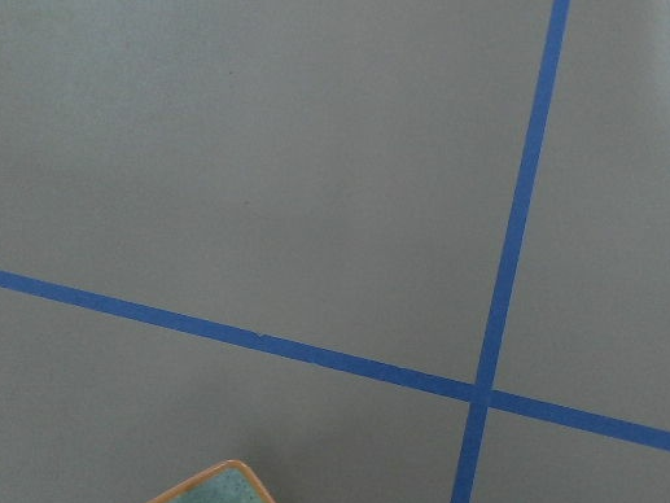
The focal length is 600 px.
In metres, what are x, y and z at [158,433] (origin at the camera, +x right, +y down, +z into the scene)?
(-0.104, 0.108, 0.358)

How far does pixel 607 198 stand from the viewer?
0.349 m

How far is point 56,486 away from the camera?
359 millimetres

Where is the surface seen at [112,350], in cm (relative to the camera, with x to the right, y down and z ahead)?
(-13.7, 6.1, 37.4)

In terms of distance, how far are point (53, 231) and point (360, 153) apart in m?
0.205

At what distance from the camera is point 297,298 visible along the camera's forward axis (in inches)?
14.33

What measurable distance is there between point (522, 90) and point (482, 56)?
34 mm

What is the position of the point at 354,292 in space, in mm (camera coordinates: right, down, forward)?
(12, 24, 359)

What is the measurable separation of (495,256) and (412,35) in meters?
0.156

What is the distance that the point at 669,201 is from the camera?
1.124 ft

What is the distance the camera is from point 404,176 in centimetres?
37.2

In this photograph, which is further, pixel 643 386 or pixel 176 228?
pixel 176 228

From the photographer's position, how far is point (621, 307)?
13.10 inches

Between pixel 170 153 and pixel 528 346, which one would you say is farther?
pixel 170 153

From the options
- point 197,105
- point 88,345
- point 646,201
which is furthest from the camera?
point 197,105

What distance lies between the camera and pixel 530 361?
0.334 meters

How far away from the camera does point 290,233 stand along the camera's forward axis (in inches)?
14.73

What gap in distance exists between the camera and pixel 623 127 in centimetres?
35.7

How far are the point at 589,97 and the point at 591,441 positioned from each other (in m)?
0.204

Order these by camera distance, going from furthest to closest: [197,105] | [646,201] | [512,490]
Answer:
[197,105]
[646,201]
[512,490]

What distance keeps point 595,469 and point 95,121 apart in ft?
1.241

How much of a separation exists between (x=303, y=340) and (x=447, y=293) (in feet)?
0.294

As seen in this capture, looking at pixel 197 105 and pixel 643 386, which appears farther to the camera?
pixel 197 105
